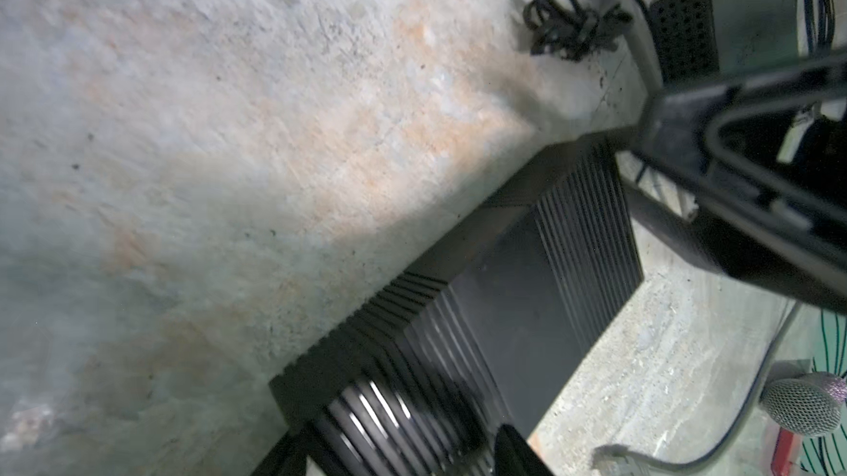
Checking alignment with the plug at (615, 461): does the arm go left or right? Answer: Right!
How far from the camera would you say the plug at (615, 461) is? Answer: The camera is 18.2 centimeters from the plug at (615, 461).
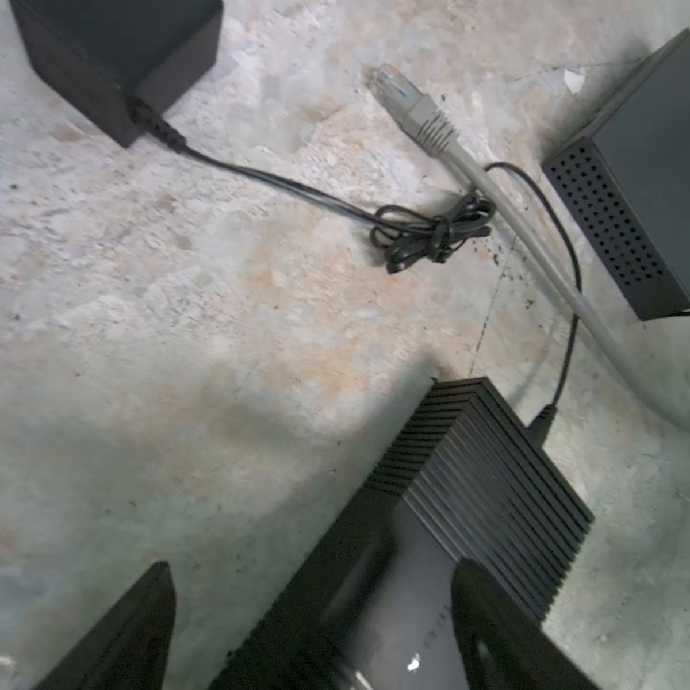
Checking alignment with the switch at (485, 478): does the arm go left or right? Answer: Right!
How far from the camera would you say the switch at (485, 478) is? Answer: The camera is 12.4 centimeters from the switch at (485, 478).
